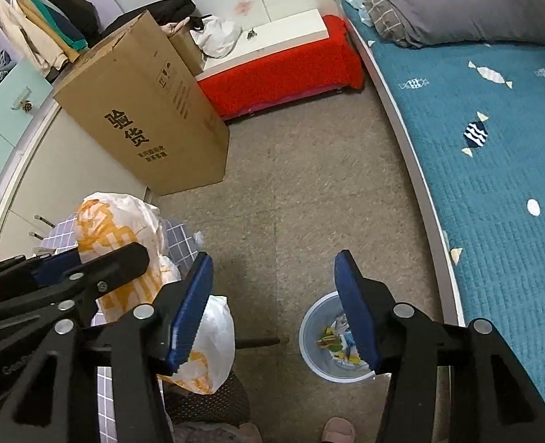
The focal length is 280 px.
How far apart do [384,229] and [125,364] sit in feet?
3.38

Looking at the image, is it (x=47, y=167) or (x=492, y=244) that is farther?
(x=47, y=167)

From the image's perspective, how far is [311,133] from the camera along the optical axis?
1308 mm

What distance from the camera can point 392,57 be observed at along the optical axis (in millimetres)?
768

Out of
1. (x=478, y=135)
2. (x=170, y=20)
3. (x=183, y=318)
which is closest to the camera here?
(x=183, y=318)

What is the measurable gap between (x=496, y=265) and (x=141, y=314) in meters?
0.60

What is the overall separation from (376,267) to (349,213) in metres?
0.24

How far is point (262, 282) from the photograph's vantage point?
106.9 centimetres

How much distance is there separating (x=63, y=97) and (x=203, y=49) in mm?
727

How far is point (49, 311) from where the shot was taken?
70 millimetres

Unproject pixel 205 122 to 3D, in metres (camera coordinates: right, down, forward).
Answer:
(-0.318, -0.454, 1.234)

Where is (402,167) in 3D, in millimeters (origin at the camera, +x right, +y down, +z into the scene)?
(534, -209, 1058)

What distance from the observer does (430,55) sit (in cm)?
71.3

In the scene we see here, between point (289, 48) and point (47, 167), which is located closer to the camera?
point (47, 167)

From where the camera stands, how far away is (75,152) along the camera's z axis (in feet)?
3.22

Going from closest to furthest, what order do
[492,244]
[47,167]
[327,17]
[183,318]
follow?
1. [183,318]
2. [492,244]
3. [47,167]
4. [327,17]

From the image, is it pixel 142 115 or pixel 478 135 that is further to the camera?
pixel 142 115

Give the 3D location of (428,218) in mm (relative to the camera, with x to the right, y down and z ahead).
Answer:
(381, 4, 616)

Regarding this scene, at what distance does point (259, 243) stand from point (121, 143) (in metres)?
0.76

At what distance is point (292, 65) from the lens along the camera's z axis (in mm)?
1155

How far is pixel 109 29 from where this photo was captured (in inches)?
39.29

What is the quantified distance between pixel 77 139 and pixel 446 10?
152.8 cm

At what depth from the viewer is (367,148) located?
1.16 meters
